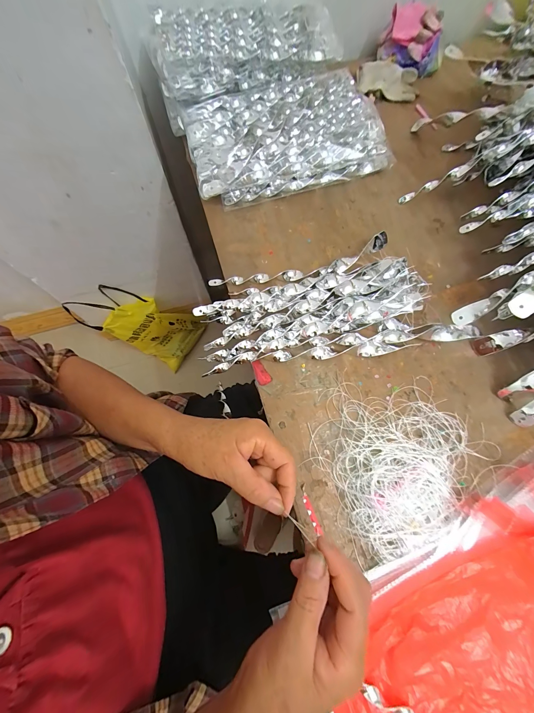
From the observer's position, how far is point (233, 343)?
35.8 cm

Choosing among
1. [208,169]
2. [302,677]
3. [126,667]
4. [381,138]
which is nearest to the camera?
[302,677]

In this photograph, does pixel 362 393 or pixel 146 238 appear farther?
pixel 146 238

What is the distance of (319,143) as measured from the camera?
0.452 meters

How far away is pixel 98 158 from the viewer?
1.745ft

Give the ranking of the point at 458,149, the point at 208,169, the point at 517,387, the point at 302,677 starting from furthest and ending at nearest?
the point at 458,149 → the point at 208,169 → the point at 517,387 → the point at 302,677

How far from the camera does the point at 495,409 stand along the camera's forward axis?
1.172 ft

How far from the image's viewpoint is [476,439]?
34.3cm

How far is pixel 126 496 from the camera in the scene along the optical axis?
26.9 cm

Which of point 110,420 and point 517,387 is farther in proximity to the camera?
point 517,387

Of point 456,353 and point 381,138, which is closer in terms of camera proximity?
point 456,353

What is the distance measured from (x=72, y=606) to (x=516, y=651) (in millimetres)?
396

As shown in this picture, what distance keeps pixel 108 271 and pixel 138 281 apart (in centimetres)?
8.9

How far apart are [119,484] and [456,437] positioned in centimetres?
38.1

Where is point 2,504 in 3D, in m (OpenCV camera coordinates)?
(-0.170, 0.095, 0.175)

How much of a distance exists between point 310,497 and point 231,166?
1.610ft

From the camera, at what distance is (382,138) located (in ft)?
1.579

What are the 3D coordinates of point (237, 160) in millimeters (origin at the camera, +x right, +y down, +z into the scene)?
(-47, -312, 435)

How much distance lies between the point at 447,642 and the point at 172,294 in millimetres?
1006

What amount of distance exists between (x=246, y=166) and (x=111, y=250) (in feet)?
1.638

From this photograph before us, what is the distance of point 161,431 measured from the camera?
0.249 m

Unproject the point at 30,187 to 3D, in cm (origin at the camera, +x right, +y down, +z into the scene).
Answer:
(-48.1, -34.3, 55.4)

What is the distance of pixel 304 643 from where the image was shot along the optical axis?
176mm
